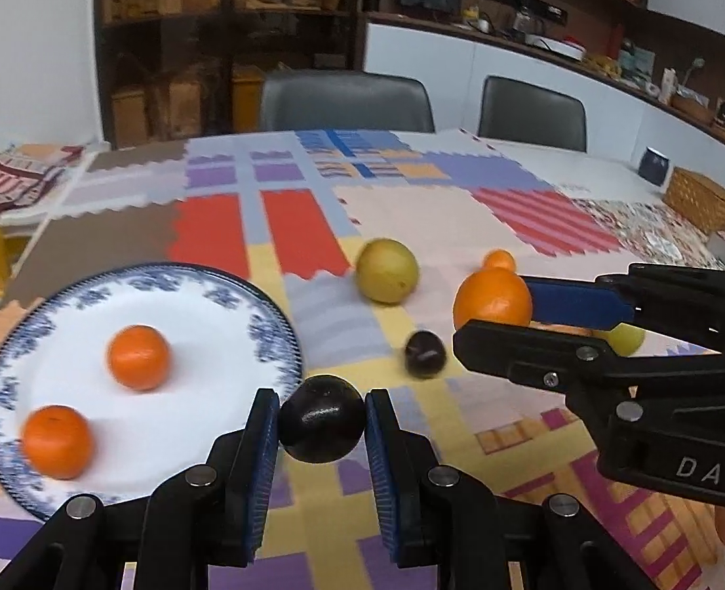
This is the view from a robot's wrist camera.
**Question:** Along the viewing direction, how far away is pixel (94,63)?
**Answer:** I'd estimate 859 mm.

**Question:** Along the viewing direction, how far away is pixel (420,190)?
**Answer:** I'd estimate 502 mm.

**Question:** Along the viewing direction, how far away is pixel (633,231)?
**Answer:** I'd estimate 533 mm.

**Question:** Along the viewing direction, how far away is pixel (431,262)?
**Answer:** I'd estimate 367 mm.

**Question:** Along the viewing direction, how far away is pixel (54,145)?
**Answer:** I'd estimate 1088 mm.

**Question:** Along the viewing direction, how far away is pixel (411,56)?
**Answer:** I'd estimate 1101 mm.

